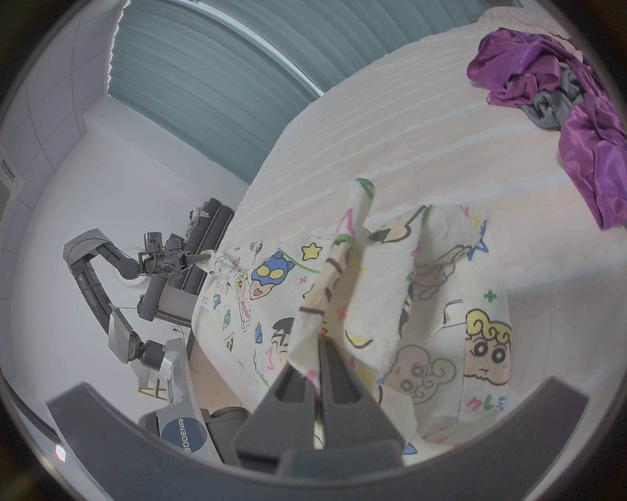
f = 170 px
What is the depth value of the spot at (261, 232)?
roughly 0.39 meters
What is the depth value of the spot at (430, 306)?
roughly 0.10 meters
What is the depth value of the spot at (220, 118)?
roughly 1.38 meters
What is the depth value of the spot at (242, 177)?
roughly 2.21 meters
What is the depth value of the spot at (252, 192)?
roughly 0.70 meters
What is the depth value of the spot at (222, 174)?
roughly 2.01 meters
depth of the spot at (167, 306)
roughly 1.58 meters
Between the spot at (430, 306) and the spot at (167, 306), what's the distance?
roughly 2.45 meters
